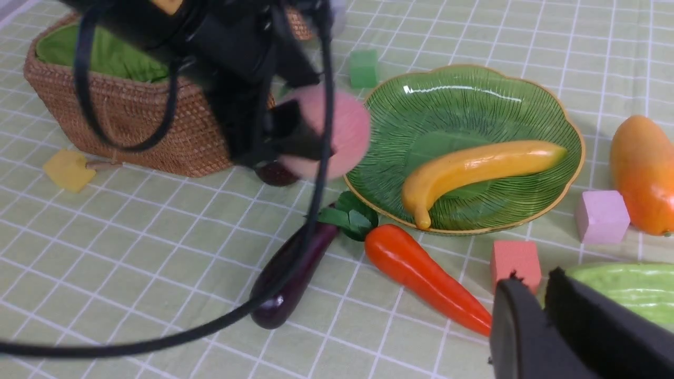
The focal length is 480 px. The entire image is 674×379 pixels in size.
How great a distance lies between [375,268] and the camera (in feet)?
1.523

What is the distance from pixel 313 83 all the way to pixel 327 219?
0.147 m

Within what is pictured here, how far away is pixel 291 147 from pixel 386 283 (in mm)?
205

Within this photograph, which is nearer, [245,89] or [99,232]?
[245,89]

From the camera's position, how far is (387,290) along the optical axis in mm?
447

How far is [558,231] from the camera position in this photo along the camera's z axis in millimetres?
465

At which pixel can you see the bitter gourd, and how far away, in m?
[621, 286], 0.373 m

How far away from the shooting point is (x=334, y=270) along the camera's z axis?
46.7 cm

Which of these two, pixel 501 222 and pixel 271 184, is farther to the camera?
pixel 271 184

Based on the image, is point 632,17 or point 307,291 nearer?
point 307,291

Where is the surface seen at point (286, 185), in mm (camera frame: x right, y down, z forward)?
(-69, -14, 535)

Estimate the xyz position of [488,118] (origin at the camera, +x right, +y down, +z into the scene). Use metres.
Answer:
(0.167, -0.094, 0.566)

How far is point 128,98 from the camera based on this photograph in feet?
1.610

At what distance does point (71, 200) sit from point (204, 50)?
16.52 inches

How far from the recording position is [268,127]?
290 millimetres

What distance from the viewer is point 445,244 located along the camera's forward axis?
0.471 m

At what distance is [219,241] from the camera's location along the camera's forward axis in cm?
50.9

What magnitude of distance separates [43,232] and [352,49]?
1.539ft
